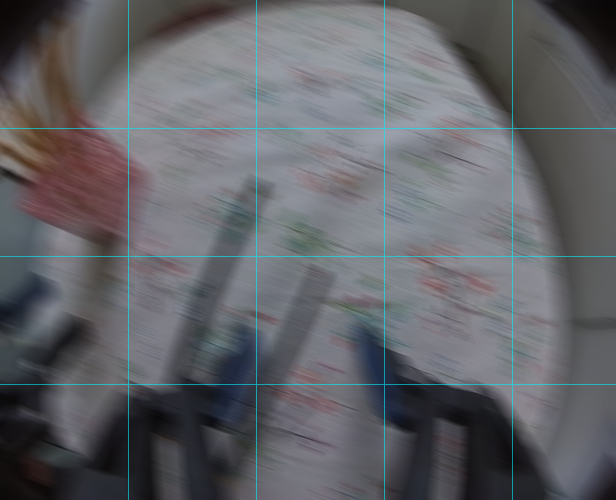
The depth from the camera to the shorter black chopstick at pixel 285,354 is 124 mm.
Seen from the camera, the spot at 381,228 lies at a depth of 133 mm.
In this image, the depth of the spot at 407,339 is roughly 119 mm.
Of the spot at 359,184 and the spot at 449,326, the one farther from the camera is the spot at 359,184.
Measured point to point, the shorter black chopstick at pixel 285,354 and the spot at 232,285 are 50 mm apart.
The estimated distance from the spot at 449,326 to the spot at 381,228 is 70 mm.
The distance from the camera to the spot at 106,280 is 149 mm.
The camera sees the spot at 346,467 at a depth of 106 mm.
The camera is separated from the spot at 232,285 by 136 mm.
